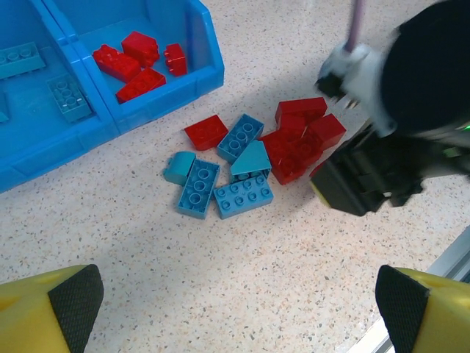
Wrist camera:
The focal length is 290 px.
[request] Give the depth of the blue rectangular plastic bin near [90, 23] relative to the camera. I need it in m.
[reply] roughly 0.433 m
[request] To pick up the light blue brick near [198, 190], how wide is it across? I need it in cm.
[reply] roughly 3.3 cm
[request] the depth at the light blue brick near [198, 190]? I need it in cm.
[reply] roughly 32.3 cm
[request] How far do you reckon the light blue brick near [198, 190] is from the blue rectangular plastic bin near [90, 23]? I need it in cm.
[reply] roughly 32.7 cm
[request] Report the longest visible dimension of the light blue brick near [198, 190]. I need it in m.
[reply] roughly 0.067 m
